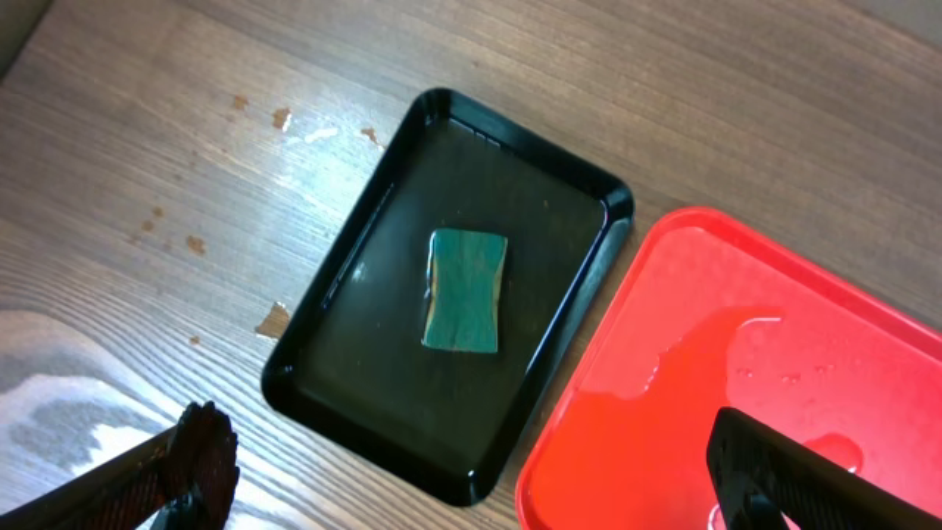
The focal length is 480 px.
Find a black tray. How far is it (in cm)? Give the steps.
Position in the image: (423, 407)
Endpoints: (363, 456), (536, 136)
Size in the image = √((536 - 363)² + (456 - 136)²) = 364 px
True size ≈ 28.3 cm
Depth = focal length · true size / size in the image = 480 · 28.3 / 364 = 37.3 cm
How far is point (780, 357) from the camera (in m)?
0.390
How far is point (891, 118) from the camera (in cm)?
41.0
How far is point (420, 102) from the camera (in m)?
0.378
